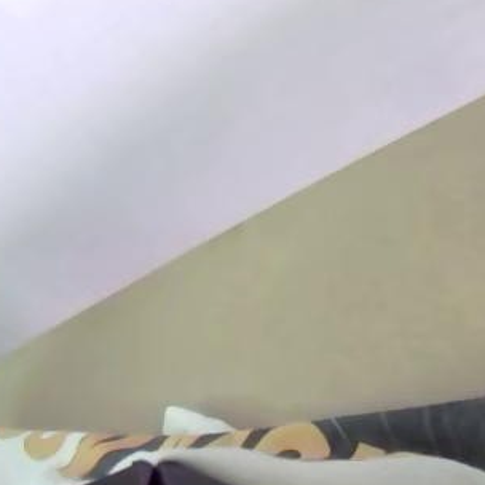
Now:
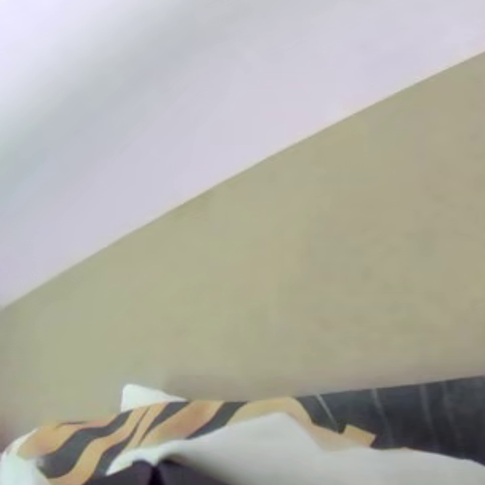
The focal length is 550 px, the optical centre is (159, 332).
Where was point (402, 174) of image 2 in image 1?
[415, 212]
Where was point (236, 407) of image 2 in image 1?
[265, 432]
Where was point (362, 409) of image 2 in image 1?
[372, 428]
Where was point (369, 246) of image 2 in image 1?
[384, 280]
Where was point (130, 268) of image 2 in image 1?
[165, 298]
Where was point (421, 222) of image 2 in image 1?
[431, 258]
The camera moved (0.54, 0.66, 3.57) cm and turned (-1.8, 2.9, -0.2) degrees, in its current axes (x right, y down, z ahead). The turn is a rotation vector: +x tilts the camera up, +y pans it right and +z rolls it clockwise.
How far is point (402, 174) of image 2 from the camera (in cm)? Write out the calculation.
Match in image 1: (415, 212)
Lens distortion: too large to triangulate
Estimated depth ~ 30.8 cm
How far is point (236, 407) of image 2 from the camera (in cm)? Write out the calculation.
Match in image 1: (265, 432)
Lens distortion: small
With the camera's turn undone = (265, 432) rotated by (1.8, -2.9, 0.2) degrees = (236, 414)
Disparity in y = 414 - 407 = 7 px, too small to triangulate
Estimated depth ~ 29.6 cm
